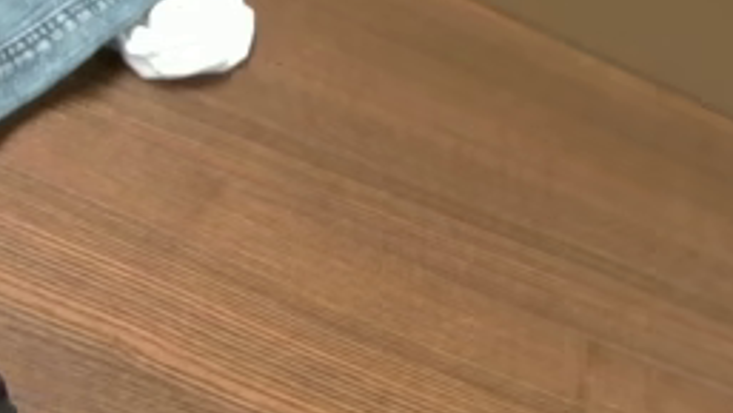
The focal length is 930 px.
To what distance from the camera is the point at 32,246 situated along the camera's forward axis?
327mm

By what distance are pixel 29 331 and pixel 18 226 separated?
46 millimetres

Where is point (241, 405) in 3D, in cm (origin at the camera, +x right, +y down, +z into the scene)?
(-3.8, 6.2, 30.8)

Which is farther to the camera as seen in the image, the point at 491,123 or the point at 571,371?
the point at 491,123

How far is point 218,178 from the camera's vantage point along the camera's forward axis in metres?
0.386

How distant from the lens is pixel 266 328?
0.334m

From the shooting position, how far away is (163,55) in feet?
1.373

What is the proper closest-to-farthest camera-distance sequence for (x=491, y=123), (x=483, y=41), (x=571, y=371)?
1. (x=571, y=371)
2. (x=491, y=123)
3. (x=483, y=41)

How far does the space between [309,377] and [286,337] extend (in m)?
0.018

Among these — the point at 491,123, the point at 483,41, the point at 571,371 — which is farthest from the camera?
the point at 483,41

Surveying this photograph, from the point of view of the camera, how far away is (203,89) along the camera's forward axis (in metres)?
0.428

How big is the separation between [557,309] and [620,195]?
0.118m

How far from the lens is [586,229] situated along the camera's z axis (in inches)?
17.86

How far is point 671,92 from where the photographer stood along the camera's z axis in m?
0.618

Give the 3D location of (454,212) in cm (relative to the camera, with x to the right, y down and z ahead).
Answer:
(4.1, 0.2, 42.5)

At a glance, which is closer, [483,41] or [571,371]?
[571,371]

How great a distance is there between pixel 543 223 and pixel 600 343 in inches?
2.86

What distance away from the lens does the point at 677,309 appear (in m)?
0.429

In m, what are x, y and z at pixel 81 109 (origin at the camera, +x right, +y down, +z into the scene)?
(-0.114, -0.040, 0.388)

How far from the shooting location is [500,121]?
19.77 inches

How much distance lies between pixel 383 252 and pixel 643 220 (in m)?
0.164

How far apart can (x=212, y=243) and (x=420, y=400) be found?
3.77 inches
